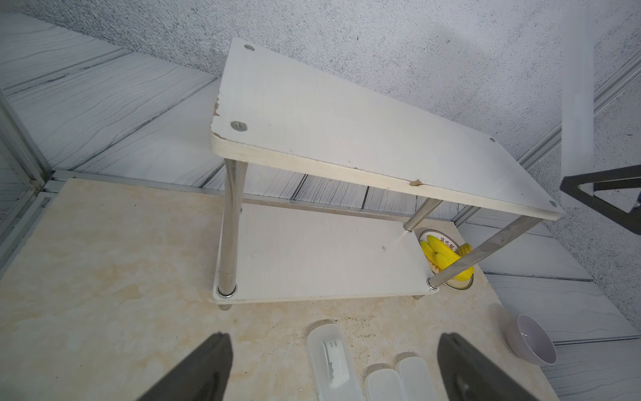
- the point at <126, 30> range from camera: 0.33 meters
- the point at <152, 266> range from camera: 0.40 meters
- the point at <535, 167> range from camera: 0.69 meters
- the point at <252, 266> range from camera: 0.40 meters
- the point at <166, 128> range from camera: 0.43 meters
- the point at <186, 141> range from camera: 0.46 meters
